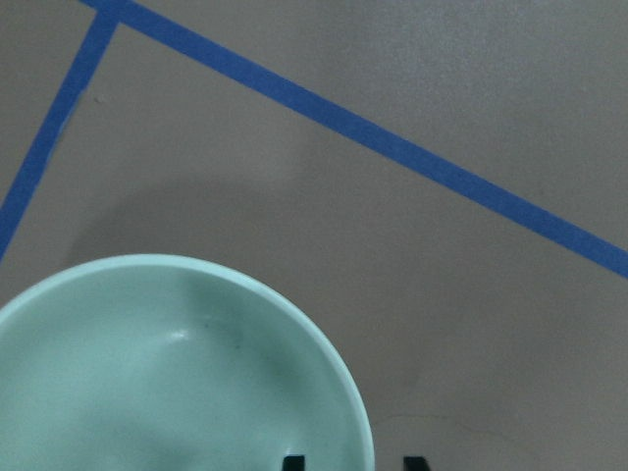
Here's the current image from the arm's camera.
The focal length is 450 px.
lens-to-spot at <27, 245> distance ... 19.0 cm
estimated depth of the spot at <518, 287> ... 19.2 cm
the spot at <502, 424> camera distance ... 19.5 cm
